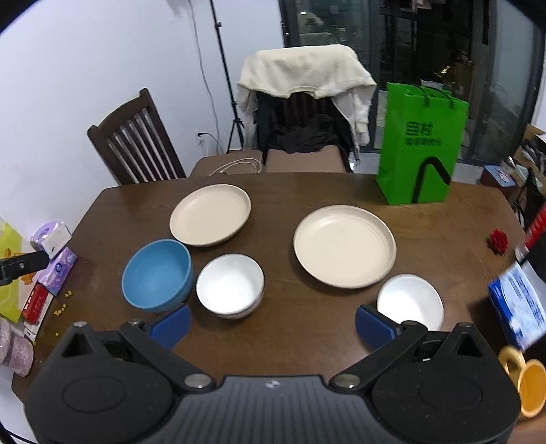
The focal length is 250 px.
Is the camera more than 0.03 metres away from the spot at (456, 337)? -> Yes
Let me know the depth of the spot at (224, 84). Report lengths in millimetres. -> 1415
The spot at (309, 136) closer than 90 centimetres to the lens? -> No
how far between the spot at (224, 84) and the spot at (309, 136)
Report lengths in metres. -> 0.76
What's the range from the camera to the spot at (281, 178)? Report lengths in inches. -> 26
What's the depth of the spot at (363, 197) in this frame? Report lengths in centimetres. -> 58
